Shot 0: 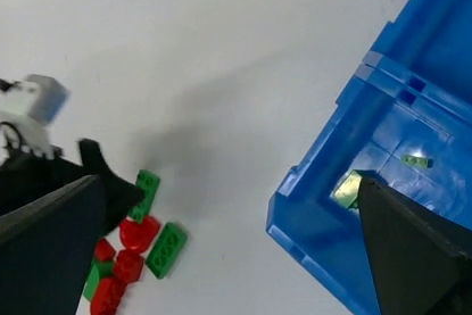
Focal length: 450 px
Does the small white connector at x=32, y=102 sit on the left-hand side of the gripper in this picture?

yes

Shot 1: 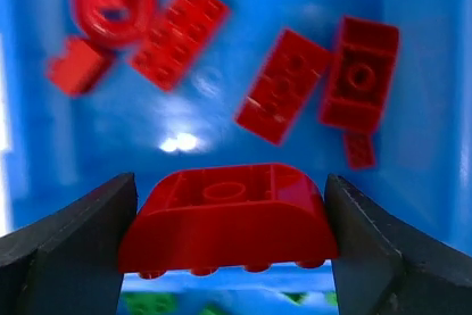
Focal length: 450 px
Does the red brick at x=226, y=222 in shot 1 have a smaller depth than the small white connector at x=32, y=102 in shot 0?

yes

